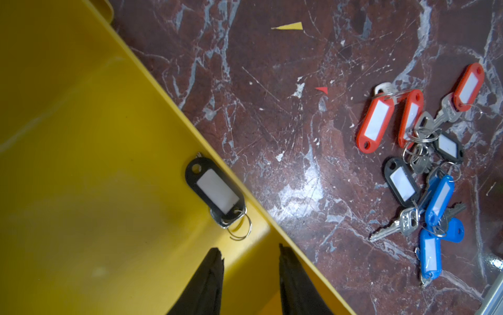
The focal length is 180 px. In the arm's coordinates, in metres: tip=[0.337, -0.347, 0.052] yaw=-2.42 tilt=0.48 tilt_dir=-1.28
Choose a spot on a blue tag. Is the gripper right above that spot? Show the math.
Blue tag: pixel (441, 198)
Where the gripper would land: (240, 227)
Gap right in the picture: about 0.188 m
Gap up in the picture: about 0.011 m
Picture right, in the arm's axes = (cos(yaw), sin(yaw)) = (cos(-2.42), sin(-2.42)) = (-0.751, -0.661)
Picture up, in the arm's axes = (-sin(yaw), cos(yaw)) = (0.661, -0.751)
Move = gap right * picture right + gap up * picture up = 0.188 * (-0.751, -0.661) + 0.011 * (0.661, -0.751) = (-0.134, -0.133) m
New position = tip + move = (0.337, -0.347) + (-0.134, -0.133) = (0.203, -0.480) m
Distance to move = sqrt((-0.134)^2 + (-0.133)^2) = 0.189 m
Lined up (within 0.02 m)? 0.189 >= 0.02, so no
